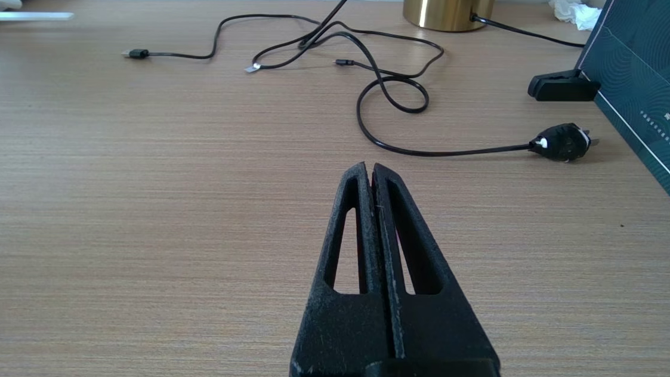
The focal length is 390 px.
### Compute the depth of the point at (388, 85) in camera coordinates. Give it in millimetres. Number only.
404

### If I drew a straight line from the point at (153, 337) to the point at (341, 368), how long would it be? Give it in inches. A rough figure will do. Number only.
7

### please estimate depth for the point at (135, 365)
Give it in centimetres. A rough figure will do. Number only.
20

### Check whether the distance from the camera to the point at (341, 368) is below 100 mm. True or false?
true

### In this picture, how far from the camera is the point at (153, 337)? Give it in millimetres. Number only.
215

